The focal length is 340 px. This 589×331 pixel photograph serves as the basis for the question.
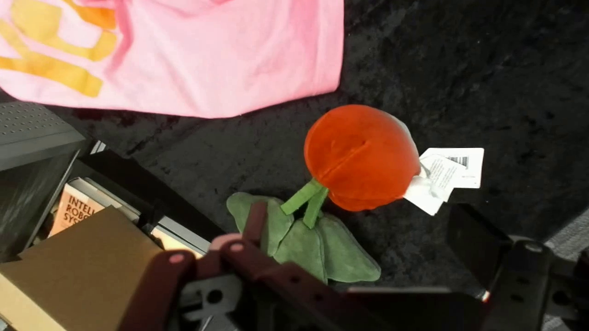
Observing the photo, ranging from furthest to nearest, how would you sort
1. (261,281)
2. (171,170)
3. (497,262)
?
(171,170) → (497,262) → (261,281)

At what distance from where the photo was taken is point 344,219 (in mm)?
308

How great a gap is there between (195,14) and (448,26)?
7.29 inches

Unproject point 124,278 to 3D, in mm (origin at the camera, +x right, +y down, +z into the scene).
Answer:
(-326, 211, 641)

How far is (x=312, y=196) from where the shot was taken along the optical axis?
279 mm

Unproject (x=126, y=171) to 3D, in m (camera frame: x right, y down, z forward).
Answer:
(-0.428, 0.010, 0.854)

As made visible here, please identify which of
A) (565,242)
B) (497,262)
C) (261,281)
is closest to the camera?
(261,281)

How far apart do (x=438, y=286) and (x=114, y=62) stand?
1.103 ft

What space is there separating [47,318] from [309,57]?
0.562 meters

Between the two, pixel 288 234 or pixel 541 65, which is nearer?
pixel 541 65

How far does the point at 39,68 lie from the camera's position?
0.883 feet

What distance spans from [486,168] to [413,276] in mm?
115

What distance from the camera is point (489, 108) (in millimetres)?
253

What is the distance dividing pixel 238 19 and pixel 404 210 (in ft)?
0.671

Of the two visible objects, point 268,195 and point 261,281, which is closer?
point 261,281

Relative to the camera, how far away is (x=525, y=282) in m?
0.090

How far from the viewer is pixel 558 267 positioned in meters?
0.110

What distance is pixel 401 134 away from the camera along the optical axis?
221 mm

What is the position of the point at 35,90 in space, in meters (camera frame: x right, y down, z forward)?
(-0.212, -0.063, 0.275)

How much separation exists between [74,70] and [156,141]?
3.34 inches

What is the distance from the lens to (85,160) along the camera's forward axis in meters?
0.816

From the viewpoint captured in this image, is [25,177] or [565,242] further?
[25,177]

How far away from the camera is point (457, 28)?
243 millimetres
